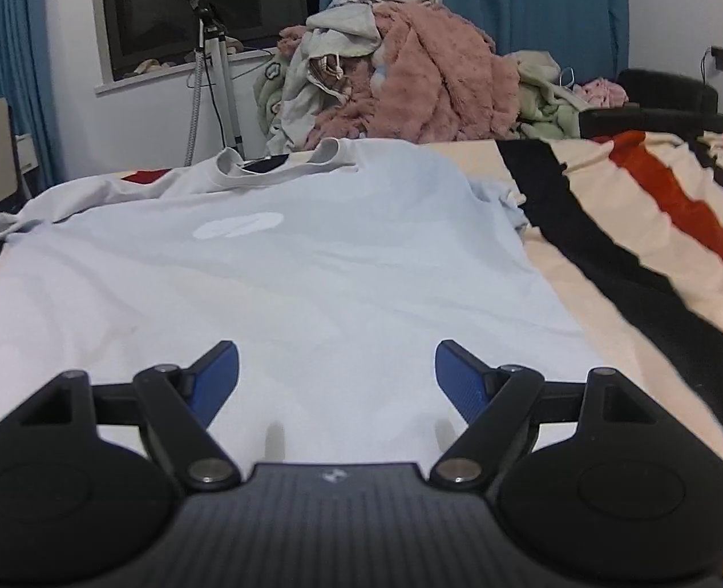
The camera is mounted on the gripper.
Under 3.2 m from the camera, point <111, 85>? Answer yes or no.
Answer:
Yes
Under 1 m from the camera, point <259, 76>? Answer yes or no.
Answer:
No
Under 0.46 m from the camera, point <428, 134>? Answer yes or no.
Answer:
No
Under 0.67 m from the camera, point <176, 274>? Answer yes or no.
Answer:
Yes
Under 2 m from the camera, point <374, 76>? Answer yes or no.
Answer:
Yes
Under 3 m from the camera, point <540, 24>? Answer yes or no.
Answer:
Yes
